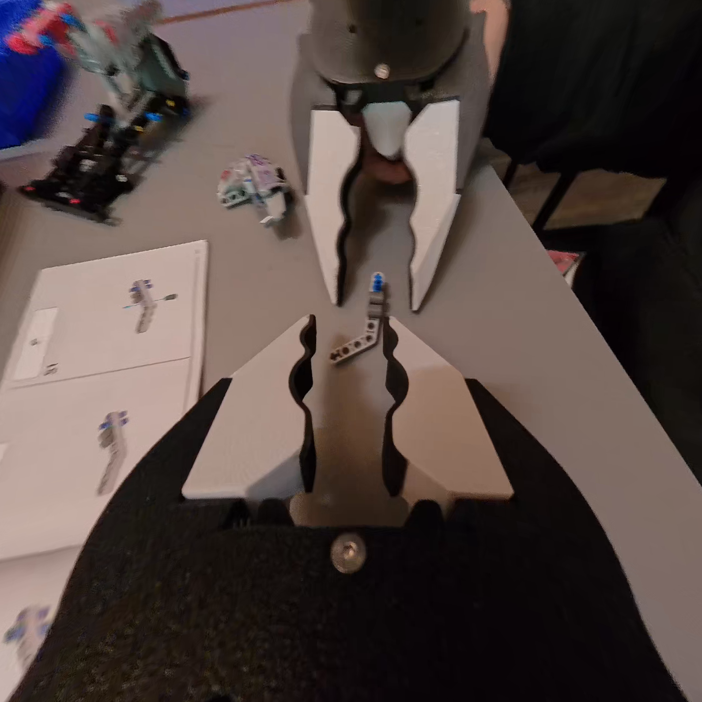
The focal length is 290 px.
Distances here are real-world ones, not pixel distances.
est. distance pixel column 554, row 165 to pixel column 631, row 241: 9.6 cm.
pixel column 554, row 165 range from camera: 24.8 cm.
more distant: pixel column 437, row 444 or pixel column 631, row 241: Pixel column 631, row 241.
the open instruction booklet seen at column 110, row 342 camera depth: 19.3 cm.
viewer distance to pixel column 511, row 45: 18.5 cm.
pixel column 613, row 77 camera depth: 19.3 cm.
